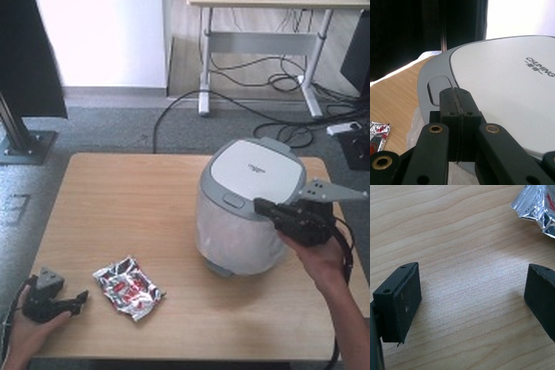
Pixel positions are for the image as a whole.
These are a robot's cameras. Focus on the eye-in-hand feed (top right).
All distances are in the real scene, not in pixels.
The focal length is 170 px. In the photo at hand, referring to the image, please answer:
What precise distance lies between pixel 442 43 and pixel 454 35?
139mm

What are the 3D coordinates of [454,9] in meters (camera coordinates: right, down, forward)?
(-0.077, -0.767, 1.535)

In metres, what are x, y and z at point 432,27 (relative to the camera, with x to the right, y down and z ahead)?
(-0.291, -0.630, 1.610)

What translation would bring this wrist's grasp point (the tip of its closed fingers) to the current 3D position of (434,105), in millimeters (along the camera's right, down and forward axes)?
(-15, 2, 18)

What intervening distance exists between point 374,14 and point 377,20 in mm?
50

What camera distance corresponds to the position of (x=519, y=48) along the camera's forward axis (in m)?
0.209

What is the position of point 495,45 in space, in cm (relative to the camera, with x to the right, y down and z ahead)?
(4.0, -6.0, 21.8)

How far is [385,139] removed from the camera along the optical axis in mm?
389

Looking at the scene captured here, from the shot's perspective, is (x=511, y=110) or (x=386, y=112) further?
(x=386, y=112)

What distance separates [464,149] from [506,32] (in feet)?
6.241

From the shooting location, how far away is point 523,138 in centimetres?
9.3

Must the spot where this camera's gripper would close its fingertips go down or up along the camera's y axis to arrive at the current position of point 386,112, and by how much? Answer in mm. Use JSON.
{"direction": "down", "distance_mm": 52}

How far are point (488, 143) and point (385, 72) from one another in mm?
1581

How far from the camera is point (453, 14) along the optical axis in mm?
1560

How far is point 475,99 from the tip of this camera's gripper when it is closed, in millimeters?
22

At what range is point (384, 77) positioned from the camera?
1.474 meters

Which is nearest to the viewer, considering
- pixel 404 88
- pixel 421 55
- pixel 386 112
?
pixel 386 112

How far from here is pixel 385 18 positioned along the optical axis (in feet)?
4.060

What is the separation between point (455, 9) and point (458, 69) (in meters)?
1.558

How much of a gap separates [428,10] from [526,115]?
162.3 cm

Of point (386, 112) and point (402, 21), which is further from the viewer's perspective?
point (402, 21)

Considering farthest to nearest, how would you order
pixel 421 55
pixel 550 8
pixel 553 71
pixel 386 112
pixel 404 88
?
pixel 421 55
pixel 550 8
pixel 404 88
pixel 386 112
pixel 553 71

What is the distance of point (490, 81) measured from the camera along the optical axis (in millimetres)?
158

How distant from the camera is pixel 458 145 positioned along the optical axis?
0.084 metres

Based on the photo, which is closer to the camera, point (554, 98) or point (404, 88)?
point (554, 98)

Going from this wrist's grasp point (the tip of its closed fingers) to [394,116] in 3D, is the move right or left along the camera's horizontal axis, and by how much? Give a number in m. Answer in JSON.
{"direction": "left", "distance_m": 0.189}

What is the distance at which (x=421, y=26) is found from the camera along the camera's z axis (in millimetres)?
1563
